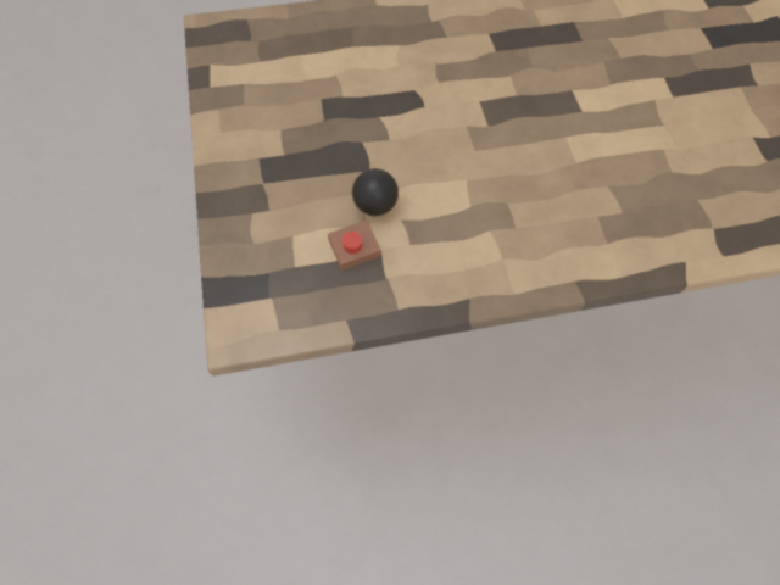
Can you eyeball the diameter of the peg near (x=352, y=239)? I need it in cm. 3
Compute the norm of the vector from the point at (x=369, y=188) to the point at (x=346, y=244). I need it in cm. 8
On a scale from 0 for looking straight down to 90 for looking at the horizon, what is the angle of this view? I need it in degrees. 24
